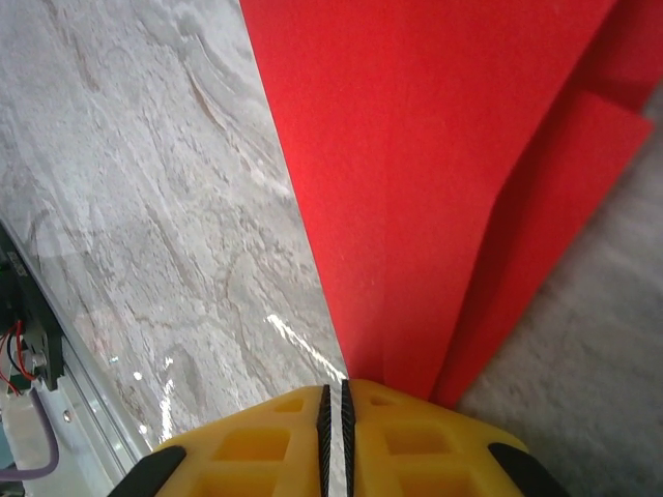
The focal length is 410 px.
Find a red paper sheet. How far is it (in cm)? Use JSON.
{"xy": [578, 152], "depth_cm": 5.4}
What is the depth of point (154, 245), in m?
0.159
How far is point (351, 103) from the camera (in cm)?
7.7
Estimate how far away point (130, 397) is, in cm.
21.6
